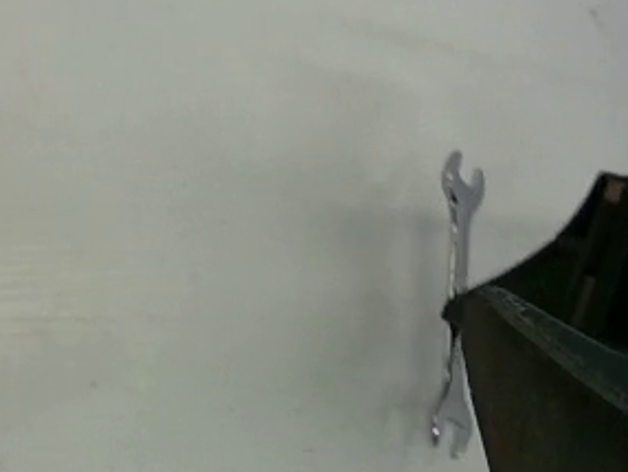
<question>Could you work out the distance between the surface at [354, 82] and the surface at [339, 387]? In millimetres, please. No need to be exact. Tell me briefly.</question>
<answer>It comes to 190 millimeters.</answer>
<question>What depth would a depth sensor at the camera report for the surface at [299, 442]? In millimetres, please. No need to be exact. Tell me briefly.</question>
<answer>The depth is 441 millimeters.</answer>
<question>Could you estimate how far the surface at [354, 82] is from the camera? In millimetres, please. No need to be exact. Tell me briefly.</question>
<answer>The surface at [354, 82] sits about 535 millimeters away.</answer>
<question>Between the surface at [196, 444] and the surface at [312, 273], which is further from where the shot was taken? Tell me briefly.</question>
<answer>I think the surface at [312, 273].</answer>
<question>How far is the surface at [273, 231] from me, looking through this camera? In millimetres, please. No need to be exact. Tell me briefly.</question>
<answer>Approximately 461 millimeters.</answer>
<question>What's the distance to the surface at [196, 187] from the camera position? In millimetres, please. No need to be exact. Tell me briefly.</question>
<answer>About 433 millimeters from the camera.</answer>
